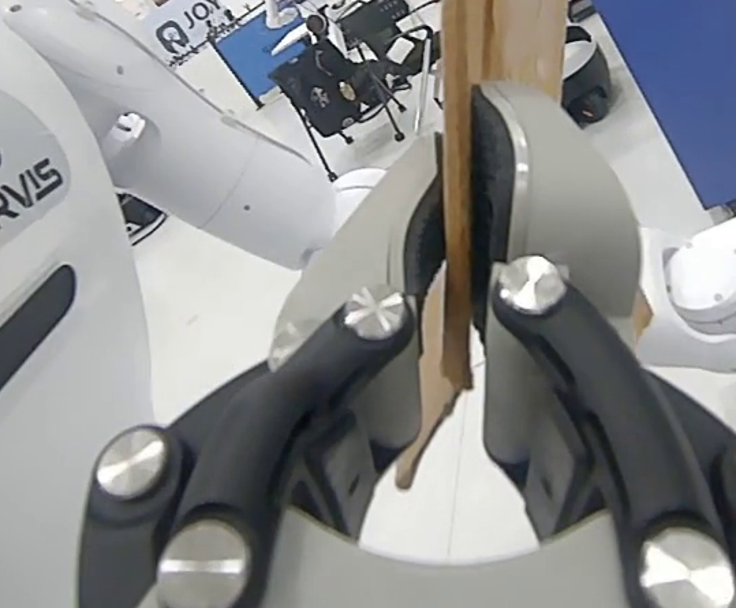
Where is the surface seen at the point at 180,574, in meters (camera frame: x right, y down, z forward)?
(-0.016, 0.024, 0.068)

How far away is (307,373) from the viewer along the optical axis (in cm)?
8.4

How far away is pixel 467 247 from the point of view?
0.366 ft

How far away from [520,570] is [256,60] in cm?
526.7

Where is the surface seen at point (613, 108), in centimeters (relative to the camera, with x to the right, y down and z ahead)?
(114.1, -85.1, 278.5)

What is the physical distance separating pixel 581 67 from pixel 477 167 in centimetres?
302.7

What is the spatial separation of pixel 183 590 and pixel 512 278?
0.052 metres

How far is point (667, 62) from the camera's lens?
1.394 m

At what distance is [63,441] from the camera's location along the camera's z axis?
30.8cm

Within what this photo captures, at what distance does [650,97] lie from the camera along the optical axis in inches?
57.29

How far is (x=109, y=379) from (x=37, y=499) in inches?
2.51

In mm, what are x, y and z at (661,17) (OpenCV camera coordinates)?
(680, -630, 1336)

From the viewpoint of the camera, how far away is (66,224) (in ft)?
0.994

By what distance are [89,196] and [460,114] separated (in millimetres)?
265

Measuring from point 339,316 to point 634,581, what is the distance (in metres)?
0.044

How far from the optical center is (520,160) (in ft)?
0.325

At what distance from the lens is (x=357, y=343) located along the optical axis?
8.6 cm

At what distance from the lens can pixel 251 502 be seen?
0.073m
